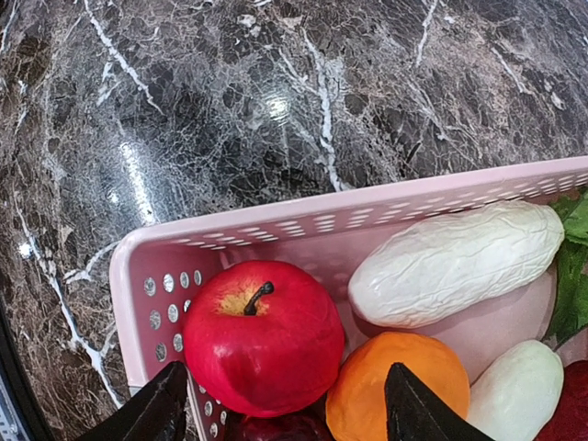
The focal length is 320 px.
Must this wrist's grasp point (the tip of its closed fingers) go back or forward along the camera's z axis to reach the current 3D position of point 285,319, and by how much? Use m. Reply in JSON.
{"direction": "forward", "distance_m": 0.027}

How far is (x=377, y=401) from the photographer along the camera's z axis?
12.3 centimetres

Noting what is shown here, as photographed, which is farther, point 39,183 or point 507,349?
point 39,183

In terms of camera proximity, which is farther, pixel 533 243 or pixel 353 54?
pixel 353 54

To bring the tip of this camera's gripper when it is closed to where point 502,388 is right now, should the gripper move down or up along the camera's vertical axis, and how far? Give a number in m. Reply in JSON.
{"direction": "down", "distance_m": 0.038}

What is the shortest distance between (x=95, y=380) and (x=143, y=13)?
32.2cm

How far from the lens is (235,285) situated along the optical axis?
0.449 ft

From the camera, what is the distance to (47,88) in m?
0.23

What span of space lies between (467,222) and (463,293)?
34 mm

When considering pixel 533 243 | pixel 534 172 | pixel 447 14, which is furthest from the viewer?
pixel 447 14

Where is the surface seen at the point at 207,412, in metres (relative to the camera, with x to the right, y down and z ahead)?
(-0.042, 0.103, 0.145)

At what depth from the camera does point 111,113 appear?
21.8 cm

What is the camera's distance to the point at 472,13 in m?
0.19

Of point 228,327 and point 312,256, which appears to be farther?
point 312,256

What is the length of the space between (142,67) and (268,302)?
0.702 feet

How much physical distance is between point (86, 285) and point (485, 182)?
0.849 feet

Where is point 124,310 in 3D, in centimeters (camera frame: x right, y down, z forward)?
(-6.4, 3.5, 11.1)

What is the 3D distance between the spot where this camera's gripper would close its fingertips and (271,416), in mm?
44

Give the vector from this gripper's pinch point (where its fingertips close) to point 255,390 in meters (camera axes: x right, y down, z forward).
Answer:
(-0.012, 0.015, 0.018)

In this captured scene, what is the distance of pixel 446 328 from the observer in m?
0.17

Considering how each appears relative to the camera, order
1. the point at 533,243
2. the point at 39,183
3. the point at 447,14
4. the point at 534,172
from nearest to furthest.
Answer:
the point at 534,172
the point at 533,243
the point at 447,14
the point at 39,183

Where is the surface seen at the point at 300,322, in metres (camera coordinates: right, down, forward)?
(0.006, 0.040, 0.121)

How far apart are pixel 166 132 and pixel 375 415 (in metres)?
0.22

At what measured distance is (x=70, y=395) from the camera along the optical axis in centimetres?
20.1

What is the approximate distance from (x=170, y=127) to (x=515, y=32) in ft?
0.96

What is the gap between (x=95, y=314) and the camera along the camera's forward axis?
0.20 metres

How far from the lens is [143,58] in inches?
8.65
